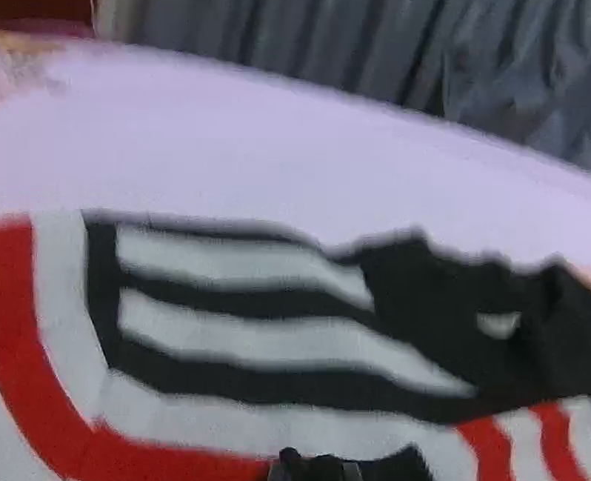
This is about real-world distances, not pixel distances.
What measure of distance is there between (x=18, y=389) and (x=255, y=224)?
0.401 ft

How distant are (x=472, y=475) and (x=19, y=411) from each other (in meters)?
0.141

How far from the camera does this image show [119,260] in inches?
7.64

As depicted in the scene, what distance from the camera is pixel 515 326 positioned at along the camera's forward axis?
0.229 m

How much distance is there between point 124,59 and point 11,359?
30.9cm

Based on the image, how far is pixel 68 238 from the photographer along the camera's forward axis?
193 mm

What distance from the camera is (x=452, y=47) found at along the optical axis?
52.95 inches

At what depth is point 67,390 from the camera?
14.7cm

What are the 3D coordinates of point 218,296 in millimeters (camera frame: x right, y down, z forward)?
(-28, 19, 195)

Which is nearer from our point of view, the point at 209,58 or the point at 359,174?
the point at 359,174

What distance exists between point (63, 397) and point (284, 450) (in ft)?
0.219

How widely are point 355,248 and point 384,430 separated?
0.095 metres

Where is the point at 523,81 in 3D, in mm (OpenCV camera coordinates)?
(575, -430, 1308)

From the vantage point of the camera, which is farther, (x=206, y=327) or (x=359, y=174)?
(x=359, y=174)

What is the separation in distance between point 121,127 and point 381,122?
0.193 m

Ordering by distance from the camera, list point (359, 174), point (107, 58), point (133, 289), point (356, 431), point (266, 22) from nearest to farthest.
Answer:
point (356, 431) < point (133, 289) < point (359, 174) < point (107, 58) < point (266, 22)

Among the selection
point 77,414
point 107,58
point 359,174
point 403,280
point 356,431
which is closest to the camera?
point 77,414

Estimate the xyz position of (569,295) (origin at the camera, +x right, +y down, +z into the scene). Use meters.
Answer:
(0.141, 0.024, 0.260)

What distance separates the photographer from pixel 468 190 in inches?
13.55

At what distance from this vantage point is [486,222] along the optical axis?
0.312 metres

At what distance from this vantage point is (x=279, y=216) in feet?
0.843

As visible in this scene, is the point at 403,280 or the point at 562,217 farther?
the point at 562,217

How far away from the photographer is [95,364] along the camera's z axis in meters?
0.157
